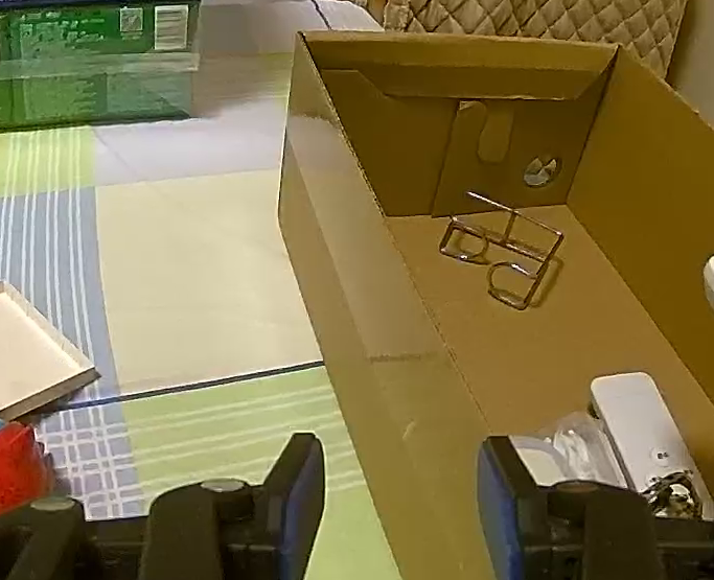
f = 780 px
* **farther from camera (the spot at pixel (680, 538) vs the spot at pixel (352, 321)):** the spot at pixel (352, 321)
* **the spot at pixel (160, 309) z distance from camera:** 41.7 cm
* **the spot at pixel (399, 222) to the spot at pixel (671, 186) dist:** 17.2 cm
* **camera-nearest of the spot at pixel (399, 222) and the spot at pixel (28, 345):** the spot at pixel (28, 345)
* **viewer distance to the spot at pixel (671, 186):** 43.5 cm
